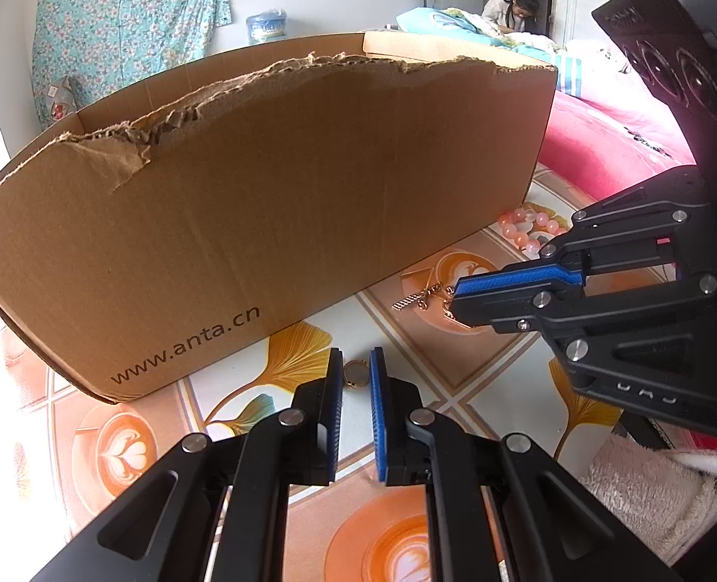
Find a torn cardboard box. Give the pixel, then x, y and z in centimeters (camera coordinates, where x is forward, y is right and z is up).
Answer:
(263, 203), at (9.4, -3.0, 2.8)

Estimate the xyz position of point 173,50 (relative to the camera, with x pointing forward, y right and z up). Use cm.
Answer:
(120.5, -111.6, 144.1)

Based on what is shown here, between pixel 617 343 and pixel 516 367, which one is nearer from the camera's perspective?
pixel 617 343

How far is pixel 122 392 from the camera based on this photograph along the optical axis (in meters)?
0.107

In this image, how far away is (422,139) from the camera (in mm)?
112

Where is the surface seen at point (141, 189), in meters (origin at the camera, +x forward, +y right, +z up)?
(0.066, -0.058, 0.027)

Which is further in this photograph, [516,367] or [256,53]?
[256,53]

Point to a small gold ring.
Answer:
(356, 374)

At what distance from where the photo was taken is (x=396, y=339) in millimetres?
141

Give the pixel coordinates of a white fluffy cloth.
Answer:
(654, 487)

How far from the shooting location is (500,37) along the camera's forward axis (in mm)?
653

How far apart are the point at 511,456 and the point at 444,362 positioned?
7.1 centimetres

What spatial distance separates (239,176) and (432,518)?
0.101m

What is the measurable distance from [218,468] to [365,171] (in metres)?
0.106

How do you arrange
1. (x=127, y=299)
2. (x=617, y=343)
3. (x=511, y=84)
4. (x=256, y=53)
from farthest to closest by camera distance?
(x=256, y=53) → (x=511, y=84) → (x=127, y=299) → (x=617, y=343)

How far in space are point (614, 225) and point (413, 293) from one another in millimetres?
105

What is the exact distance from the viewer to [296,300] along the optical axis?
135mm

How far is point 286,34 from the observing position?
1.402 m

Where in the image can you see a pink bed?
(609,142)

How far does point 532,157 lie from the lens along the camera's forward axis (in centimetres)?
17.2

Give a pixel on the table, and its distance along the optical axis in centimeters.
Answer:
[487, 396], 12.0 centimeters

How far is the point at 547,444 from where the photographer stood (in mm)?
102
